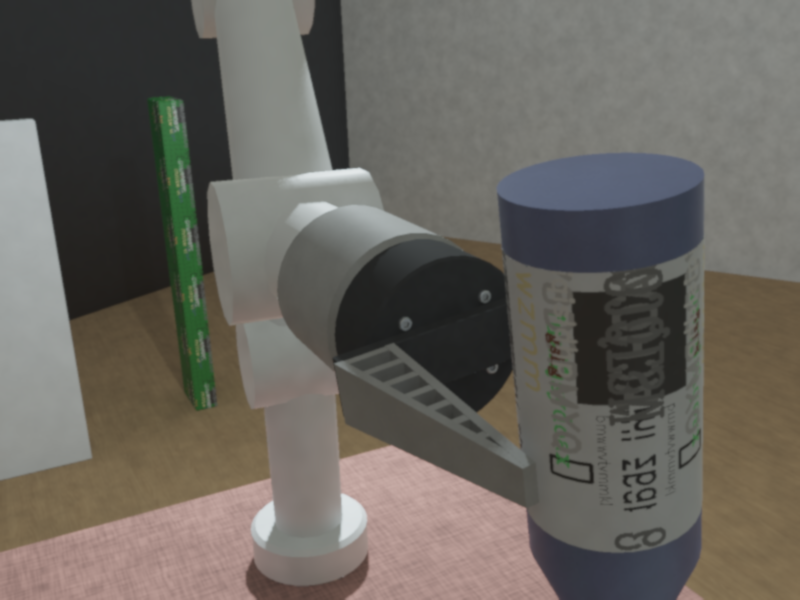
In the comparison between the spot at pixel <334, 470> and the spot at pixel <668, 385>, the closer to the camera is the spot at pixel <668, 385>.
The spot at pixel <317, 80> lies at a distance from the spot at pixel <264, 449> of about 265.8 centimeters.
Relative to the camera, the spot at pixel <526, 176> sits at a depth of 21.5 centimeters.
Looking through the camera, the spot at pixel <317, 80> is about 442.2 centimeters away.
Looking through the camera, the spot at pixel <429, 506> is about 78.2 centimeters away.
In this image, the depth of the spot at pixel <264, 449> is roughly 229.2 centimeters.
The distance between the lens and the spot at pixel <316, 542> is 67.4 centimeters.
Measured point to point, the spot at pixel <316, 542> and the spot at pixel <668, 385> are 52.2 centimeters apart.
